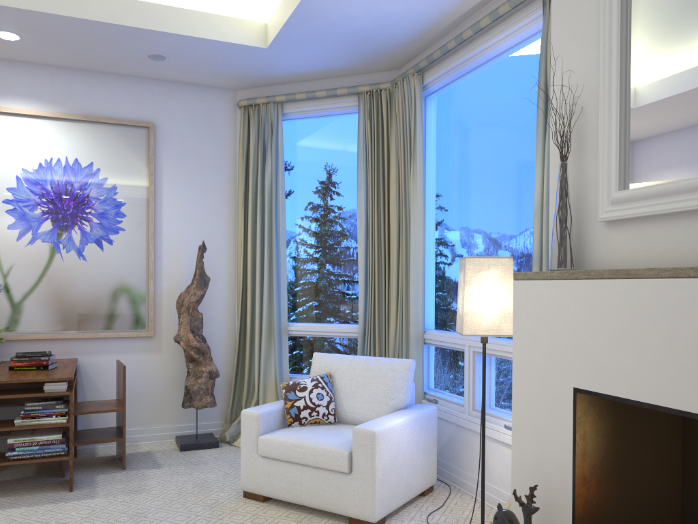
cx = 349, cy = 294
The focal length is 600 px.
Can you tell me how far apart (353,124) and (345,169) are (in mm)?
309

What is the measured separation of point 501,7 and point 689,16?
4.56 feet

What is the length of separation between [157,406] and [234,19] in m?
2.56

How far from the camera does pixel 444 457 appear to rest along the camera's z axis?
3.42 meters

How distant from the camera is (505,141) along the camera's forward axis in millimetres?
3036

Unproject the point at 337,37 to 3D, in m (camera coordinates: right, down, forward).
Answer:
(-0.06, -1.46, 3.44)

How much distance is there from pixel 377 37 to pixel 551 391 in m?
2.38

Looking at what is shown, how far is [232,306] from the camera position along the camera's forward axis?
4.38 metres

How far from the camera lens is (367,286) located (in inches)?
157

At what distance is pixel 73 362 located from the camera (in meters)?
3.75

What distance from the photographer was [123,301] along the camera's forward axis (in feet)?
13.4

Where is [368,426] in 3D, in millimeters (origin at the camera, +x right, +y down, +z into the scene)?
(87, 591, 2714)

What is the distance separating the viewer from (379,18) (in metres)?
3.19

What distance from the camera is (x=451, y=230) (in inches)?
138

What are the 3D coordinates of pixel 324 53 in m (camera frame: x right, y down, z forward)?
(-0.15, -1.47, 3.68)

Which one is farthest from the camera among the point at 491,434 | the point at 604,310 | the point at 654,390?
the point at 491,434

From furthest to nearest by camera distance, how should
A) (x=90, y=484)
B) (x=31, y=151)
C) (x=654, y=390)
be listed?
(x=31, y=151)
(x=90, y=484)
(x=654, y=390)

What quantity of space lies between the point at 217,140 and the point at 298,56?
0.95m

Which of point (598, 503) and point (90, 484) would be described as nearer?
point (598, 503)

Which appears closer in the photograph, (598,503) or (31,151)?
(598,503)

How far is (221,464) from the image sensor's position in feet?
12.0

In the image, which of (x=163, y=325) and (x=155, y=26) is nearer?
(x=155, y=26)

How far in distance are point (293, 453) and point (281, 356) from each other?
54.8 inches
